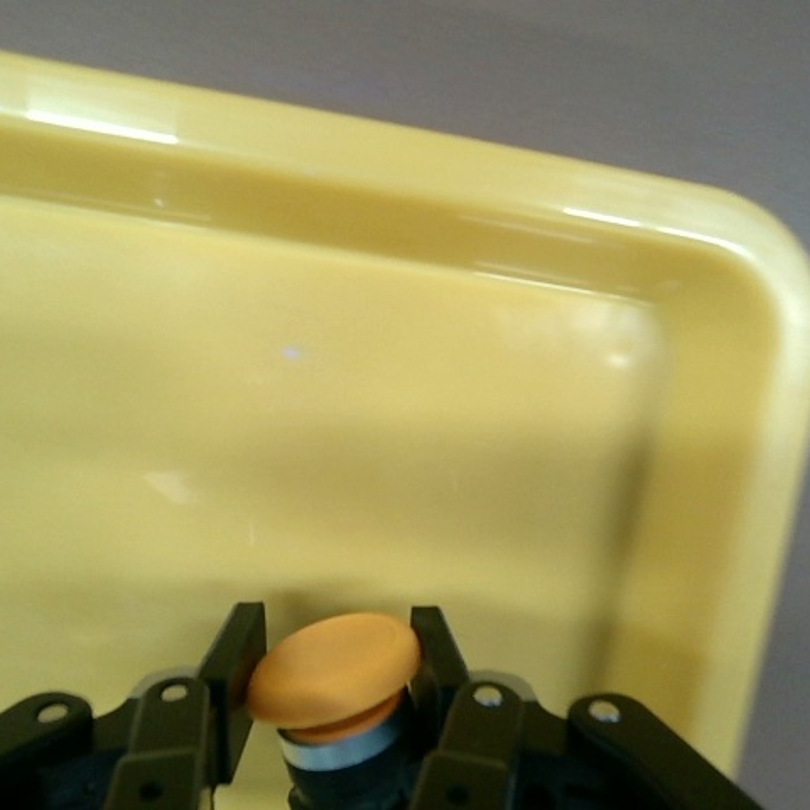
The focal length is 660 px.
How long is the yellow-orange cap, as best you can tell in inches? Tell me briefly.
The span of the yellow-orange cap along its longest direction is 1.4 inches.
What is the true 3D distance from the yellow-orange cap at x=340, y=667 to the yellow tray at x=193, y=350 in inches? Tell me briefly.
distance from the yellow-orange cap at x=340, y=667 to the yellow tray at x=193, y=350 is roughly 3.3 inches
